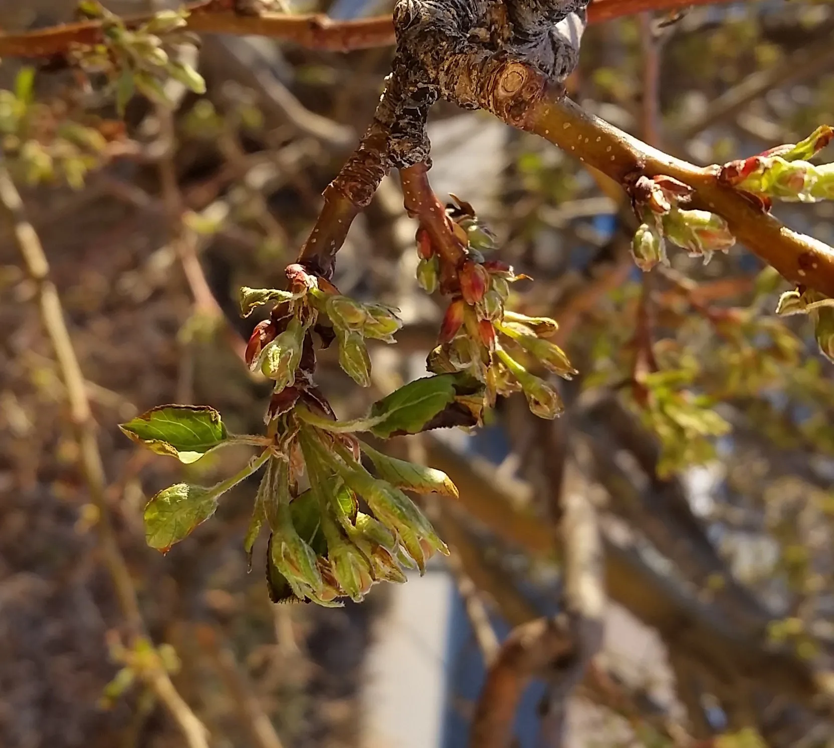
Query: Quick question, how long is the leaf with brown edge located at x=426, y=406?
A. 3.4 cm
B. 2.1 cm
Result: B
Query: Jaw opening for the green flower bud located at x=294, y=554, in cm?
Result: 0.7 cm.
Query: Does the flower bud cluster located at x=490, y=322 measure wider than 4.4 cm across?
A. No
B. Yes
Result: A
Query: From the cluster of emerging leaves located at x=317, y=453, how far is the thin reddish branch located at x=431, y=220?
A. 3.3 cm
B. 5.0 cm
Result: B
